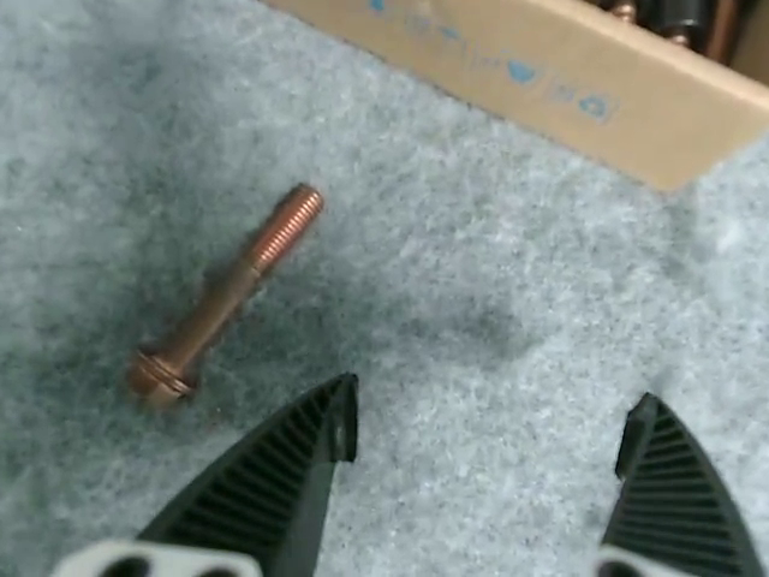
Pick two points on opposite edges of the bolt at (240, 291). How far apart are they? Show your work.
Actual size ≈ 7.3 cm
Opposite edges: (140, 396), (323, 206)
Size in pixels = √((323 − 140)² + (396 − 206)²) = 264 px
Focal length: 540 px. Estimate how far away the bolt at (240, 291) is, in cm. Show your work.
Depth = focal length × actual size / size in pixels = 540 × 7.3 / 264 = 14.9 cm
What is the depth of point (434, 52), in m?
0.161
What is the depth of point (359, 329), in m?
0.158
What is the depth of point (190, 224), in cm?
16.1
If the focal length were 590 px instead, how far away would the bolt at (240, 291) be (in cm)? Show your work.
Depth = focal length × actual size / size in pixels = 590 × 7.3 / 264 = 16.3 cm
